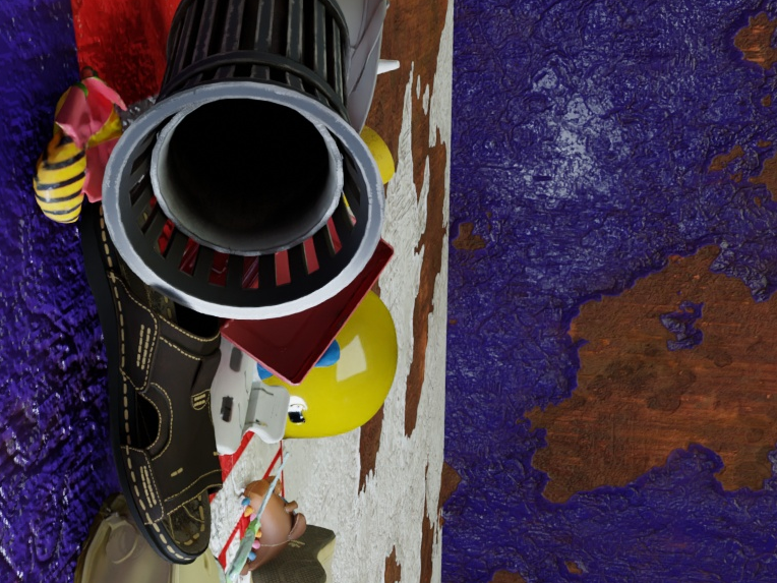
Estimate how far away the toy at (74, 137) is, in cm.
59.3
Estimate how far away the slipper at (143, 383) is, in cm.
63.9
